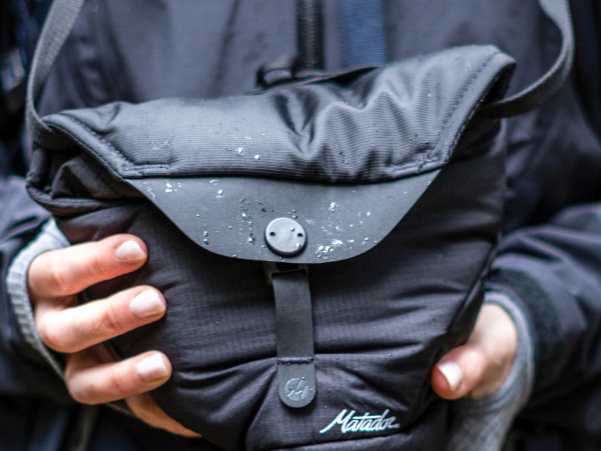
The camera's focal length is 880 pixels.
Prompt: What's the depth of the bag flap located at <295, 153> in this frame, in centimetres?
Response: In this image, the depth of the bag flap located at <295, 153> is roughly 36.5 cm.

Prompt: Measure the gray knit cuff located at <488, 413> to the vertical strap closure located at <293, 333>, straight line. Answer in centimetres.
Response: The vertical strap closure located at <293, 333> lies at a distance from the gray knit cuff located at <488, 413> of about 13.7 cm.

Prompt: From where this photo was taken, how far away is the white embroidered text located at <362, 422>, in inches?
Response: Measured from the camera, the white embroidered text located at <362, 422> is 14.8 in away.

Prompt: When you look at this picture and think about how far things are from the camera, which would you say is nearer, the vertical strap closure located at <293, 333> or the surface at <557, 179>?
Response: Out of the vertical strap closure located at <293, 333> and the surface at <557, 179>, closest to the camera is the vertical strap closure located at <293, 333>.

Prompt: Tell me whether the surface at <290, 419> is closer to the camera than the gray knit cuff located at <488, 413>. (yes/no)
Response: yes

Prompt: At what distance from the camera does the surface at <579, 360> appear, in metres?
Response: The range from the camera to the surface at <579, 360> is 0.487 m.

